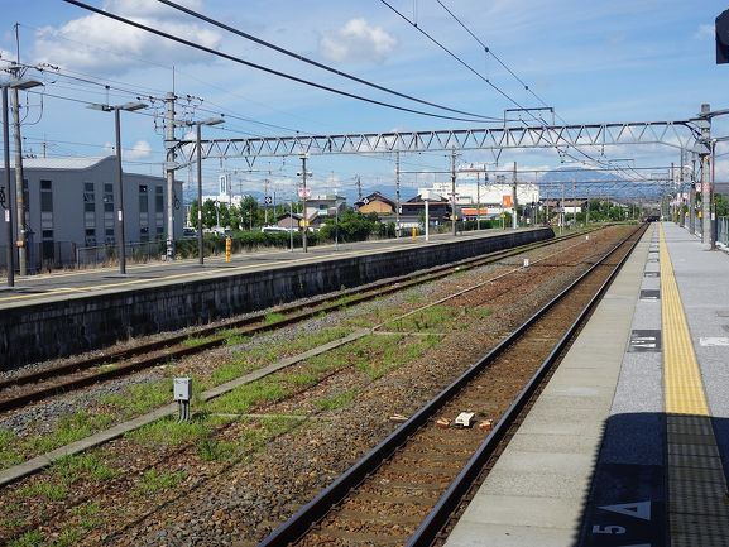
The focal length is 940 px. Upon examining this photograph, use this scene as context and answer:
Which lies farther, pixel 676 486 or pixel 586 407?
pixel 586 407

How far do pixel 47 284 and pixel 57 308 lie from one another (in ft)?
55.0

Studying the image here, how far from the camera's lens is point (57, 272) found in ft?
139

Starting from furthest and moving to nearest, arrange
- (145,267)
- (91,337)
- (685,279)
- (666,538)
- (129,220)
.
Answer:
(129,220) > (145,267) > (685,279) > (91,337) > (666,538)

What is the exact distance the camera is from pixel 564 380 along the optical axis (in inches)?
533

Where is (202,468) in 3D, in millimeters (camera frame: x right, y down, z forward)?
(-1561, 1878, 9032)

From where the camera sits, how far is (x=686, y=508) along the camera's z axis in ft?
24.4

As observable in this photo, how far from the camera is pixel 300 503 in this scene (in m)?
7.87

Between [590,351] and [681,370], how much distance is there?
262 cm

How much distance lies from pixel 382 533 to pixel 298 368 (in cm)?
798

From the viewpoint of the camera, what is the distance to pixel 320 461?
9201 millimetres

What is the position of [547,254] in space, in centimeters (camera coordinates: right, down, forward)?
(1116, -115, 5708)

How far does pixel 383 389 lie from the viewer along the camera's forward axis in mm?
13001

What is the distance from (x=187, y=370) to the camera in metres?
15.0

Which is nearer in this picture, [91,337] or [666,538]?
[666,538]

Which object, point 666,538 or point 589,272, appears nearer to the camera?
point 666,538

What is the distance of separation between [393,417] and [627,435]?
2726mm

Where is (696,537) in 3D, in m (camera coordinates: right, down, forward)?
(2.39, 1.90, 6.74)

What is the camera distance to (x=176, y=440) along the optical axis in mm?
10076

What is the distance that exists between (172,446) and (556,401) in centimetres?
500

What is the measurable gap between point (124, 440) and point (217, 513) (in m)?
3.05

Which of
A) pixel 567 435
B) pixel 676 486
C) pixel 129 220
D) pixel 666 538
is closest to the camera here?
pixel 666 538

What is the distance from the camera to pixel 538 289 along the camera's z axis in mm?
30637
